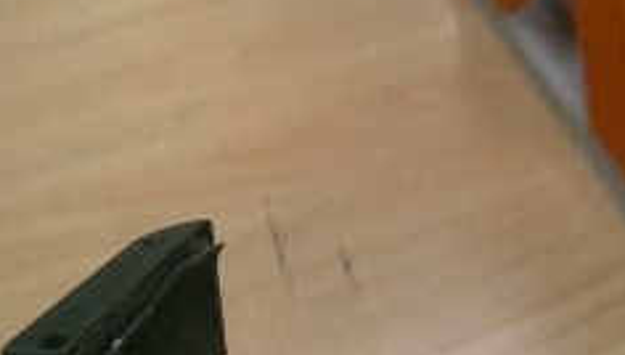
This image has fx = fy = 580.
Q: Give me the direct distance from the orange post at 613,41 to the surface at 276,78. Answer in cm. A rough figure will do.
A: Estimated: 14 cm.
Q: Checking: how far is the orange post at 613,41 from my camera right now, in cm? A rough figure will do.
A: 17 cm, roughly.
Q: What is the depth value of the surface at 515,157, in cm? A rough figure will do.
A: Somewhere near 21 cm.
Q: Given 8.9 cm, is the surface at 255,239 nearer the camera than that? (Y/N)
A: N
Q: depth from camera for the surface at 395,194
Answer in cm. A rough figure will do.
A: About 21 cm from the camera.
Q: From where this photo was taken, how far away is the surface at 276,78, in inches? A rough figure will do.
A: That's 10 in.
